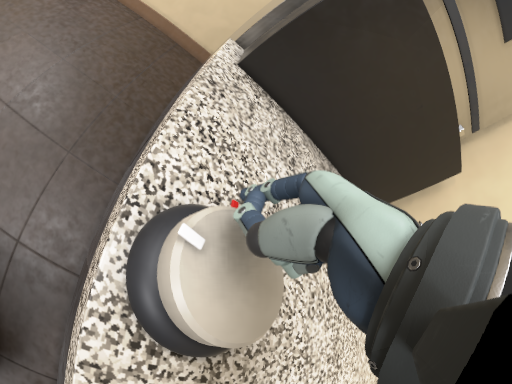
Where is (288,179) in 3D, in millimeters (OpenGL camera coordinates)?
(20, 8, -136)

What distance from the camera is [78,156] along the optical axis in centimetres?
81.3

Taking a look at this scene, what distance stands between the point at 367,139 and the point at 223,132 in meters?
0.386

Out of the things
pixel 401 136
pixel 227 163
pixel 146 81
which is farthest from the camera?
pixel 146 81

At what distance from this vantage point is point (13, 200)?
1.681 ft

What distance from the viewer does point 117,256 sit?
13.0cm

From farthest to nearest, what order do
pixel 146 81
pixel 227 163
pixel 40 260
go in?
pixel 146 81, pixel 40 260, pixel 227 163

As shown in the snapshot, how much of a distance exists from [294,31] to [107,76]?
1318mm

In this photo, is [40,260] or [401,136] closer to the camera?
[401,136]

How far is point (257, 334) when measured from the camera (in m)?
0.133

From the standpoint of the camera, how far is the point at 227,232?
0.495ft

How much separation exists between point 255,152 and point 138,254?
0.715 feet

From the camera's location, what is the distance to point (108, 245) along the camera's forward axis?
0.128 metres

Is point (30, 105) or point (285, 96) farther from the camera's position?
point (30, 105)

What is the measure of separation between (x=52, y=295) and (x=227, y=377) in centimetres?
89.3

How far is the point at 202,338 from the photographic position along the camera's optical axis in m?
0.108

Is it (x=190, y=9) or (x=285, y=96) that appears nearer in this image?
(x=285, y=96)

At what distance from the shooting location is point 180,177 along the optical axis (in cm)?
19.8

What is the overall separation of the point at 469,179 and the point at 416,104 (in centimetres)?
44.6

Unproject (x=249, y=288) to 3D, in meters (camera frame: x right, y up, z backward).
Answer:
(-0.005, -0.068, -0.145)

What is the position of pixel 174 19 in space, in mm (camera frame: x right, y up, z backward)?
(-745, 1577, -1499)

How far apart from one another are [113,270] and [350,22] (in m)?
0.466

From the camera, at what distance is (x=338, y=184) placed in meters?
0.094
